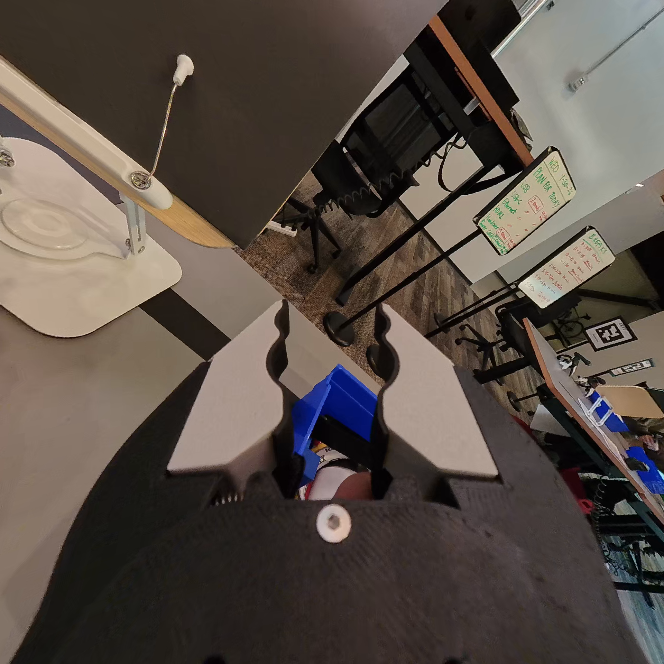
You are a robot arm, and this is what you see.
What distance separates the surface at [352, 235] from the camera?
Roughly 2.58 metres

Next, the distance between the surface at [550, 129] and the surface at [218, 424].
Roughly 4.62 metres

Estimate how far from the lens the surface at [545, 304] is.
Roughly 1.30 metres

How far does the surface at [661, 154] lie from the point of view of this shot?
Roughly 3.03 metres

